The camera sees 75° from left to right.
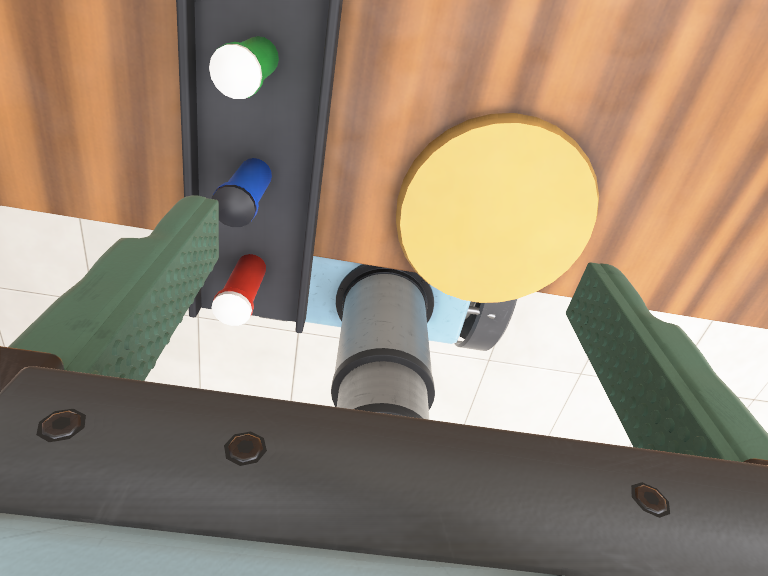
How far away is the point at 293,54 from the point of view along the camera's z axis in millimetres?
301

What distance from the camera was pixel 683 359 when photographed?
0.372 feet

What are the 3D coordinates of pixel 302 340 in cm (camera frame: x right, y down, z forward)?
(-25.0, 16.1, 152.5)

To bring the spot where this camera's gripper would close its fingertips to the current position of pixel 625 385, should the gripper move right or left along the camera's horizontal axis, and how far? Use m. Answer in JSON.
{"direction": "right", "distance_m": 0.053}

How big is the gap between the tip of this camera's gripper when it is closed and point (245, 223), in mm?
173

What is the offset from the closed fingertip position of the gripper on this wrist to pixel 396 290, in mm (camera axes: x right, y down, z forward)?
(17, 13, 744)

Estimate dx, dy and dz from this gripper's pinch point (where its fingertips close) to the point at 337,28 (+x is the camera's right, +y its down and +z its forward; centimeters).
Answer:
(-3.2, -14.0, 13.2)

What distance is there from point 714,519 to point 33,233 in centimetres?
162.4

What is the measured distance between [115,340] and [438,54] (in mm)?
279

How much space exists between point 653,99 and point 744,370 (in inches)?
63.74

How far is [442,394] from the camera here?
1.638 meters

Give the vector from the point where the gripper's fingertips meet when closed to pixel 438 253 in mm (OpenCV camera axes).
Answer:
(34, -17, 214)

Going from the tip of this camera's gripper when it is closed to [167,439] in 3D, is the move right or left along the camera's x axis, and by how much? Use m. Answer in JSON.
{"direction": "left", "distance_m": 0.031}

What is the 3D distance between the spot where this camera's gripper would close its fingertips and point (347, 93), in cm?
20.7

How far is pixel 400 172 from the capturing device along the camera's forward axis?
34.8cm

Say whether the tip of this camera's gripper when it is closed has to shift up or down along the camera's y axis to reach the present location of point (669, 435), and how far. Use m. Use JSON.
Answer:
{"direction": "down", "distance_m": 0.040}

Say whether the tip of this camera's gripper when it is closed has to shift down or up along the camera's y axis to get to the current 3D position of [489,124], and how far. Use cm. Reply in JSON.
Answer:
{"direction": "up", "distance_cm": 9.6}

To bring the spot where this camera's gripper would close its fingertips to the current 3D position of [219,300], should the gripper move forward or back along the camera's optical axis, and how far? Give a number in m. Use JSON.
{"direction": "forward", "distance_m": 0.174}

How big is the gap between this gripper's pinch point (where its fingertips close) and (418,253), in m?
0.216

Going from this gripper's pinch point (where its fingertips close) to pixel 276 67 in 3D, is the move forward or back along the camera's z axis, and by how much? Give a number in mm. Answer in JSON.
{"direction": "forward", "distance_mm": 153}
